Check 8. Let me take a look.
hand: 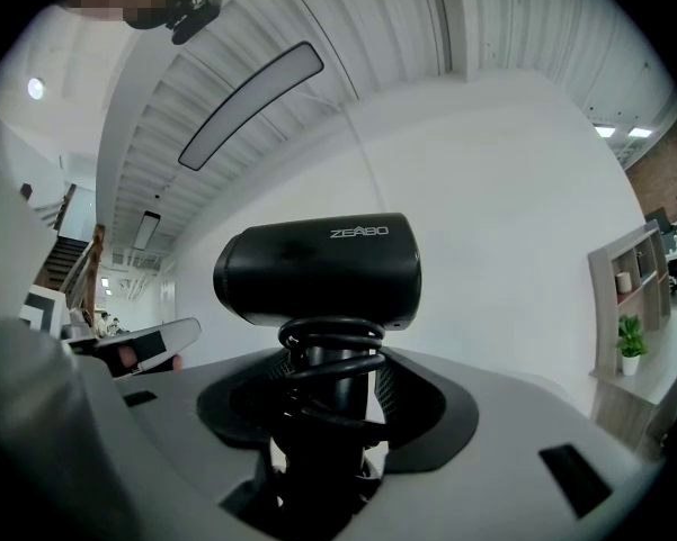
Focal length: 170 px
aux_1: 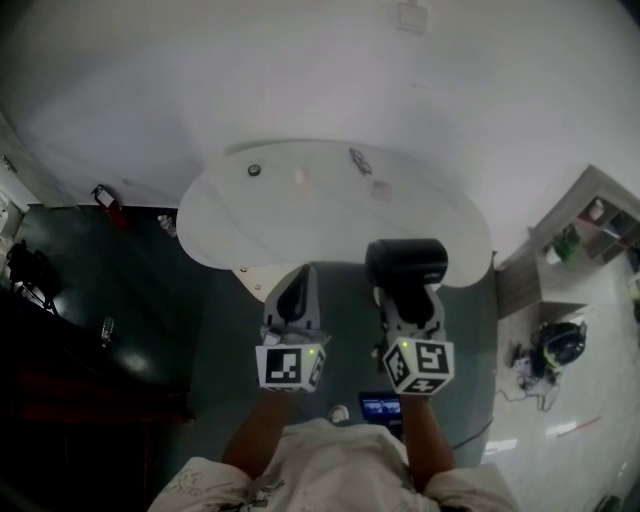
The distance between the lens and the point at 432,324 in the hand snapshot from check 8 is 2.3 feet.
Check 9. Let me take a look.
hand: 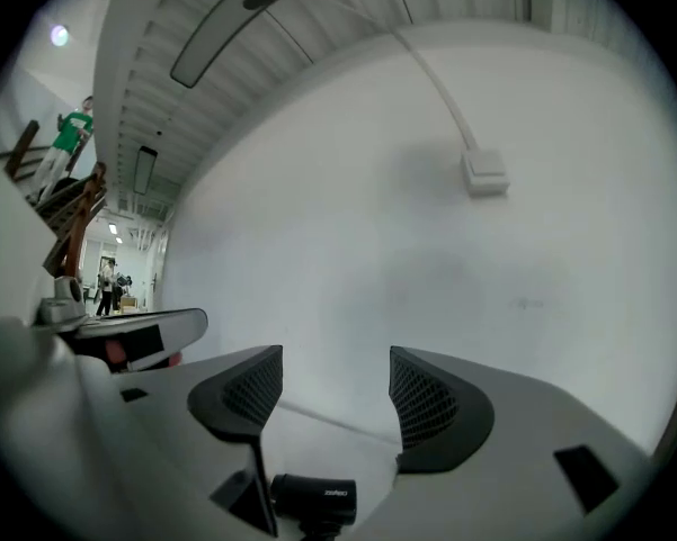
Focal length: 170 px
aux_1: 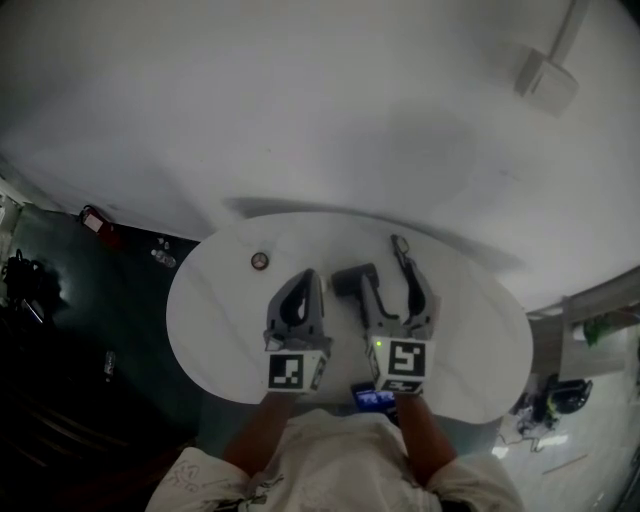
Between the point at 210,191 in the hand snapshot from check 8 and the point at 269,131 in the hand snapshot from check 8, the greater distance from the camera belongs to the point at 210,191 in the hand snapshot from check 8.
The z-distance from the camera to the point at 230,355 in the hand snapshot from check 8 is 4.2 feet.
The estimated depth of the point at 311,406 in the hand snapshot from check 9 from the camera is 1.4 feet.
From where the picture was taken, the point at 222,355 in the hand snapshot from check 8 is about 4.4 feet away.
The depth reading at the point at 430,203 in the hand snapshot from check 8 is 2.5 feet.
